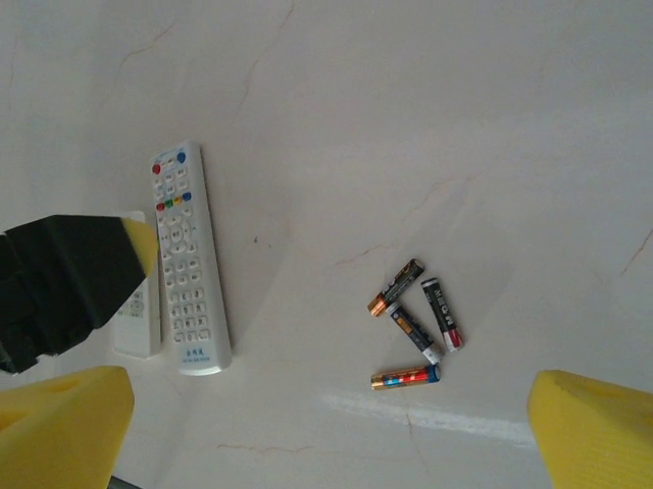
Query: would 40 cm of forward travel leave the gripper short of the white remote seen at (196, 308)
Result: nope
Query: How much space is there between your fingertips and the faint brown crack seen at (647, 238)? Use a full sentence.
Result: Measured from the fingertips, the faint brown crack seen at (647, 238) is 18.3 cm away.
Query: is the white remote seen at (196, 308) on the gripper's right side
Result: nope
Query: How far off is the battery seen at (413, 269) from the hand's fingertips? Use a full sentence.
Result: From the fingertips, the distance to the battery seen at (413, 269) comes to 15.2 cm.
